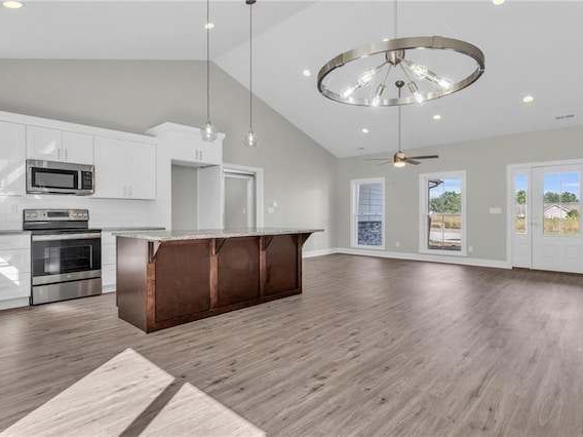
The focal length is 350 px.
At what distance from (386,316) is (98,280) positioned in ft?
12.6

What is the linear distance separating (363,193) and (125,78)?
637 cm

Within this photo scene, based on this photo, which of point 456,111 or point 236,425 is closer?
point 236,425

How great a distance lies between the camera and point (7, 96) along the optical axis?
15.0 ft

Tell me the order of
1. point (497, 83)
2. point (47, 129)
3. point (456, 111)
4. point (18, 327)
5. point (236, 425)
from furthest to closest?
point (456, 111)
point (497, 83)
point (47, 129)
point (18, 327)
point (236, 425)

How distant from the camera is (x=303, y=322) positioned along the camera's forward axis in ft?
11.8

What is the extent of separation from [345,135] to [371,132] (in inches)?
27.0

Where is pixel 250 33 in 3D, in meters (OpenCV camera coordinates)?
(-0.65, -2.98, 5.59)

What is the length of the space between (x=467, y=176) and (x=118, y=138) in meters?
6.97

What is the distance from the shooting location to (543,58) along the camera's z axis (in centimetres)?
501

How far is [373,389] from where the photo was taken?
2.23 meters

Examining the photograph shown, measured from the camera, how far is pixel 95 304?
4.36 m

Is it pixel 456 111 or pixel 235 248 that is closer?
pixel 235 248

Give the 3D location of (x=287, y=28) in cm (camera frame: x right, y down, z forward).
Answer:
(-5, -309, 562)

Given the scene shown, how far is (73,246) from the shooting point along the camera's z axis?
457cm

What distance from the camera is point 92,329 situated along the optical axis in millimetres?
3400

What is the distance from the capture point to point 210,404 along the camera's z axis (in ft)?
6.73

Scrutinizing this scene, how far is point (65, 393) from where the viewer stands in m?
2.19

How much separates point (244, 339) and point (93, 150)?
3.55 metres

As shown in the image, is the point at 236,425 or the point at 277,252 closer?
the point at 236,425

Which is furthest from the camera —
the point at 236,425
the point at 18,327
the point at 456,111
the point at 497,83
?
the point at 456,111

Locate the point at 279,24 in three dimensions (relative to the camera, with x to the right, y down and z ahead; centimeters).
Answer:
(-18, -312, 557)

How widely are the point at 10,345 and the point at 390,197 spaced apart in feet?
25.9
